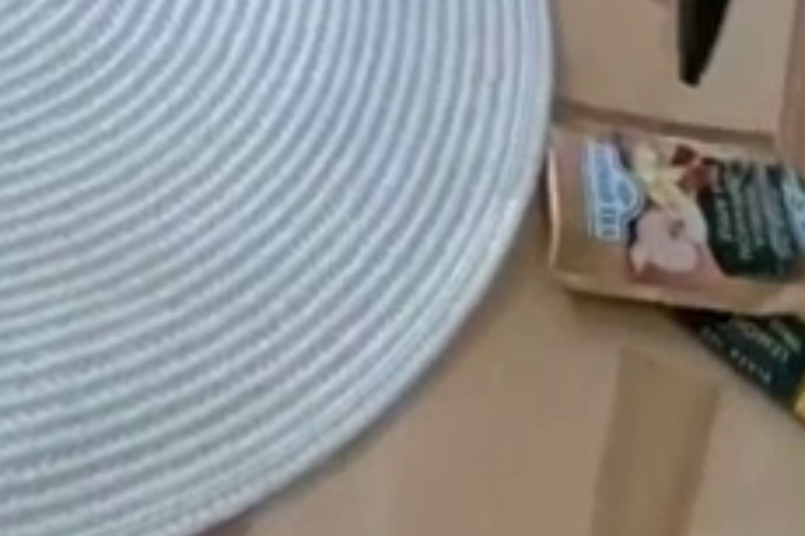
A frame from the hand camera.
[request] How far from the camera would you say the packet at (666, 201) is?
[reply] About 0.32 metres
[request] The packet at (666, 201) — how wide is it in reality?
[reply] About 0.07 metres
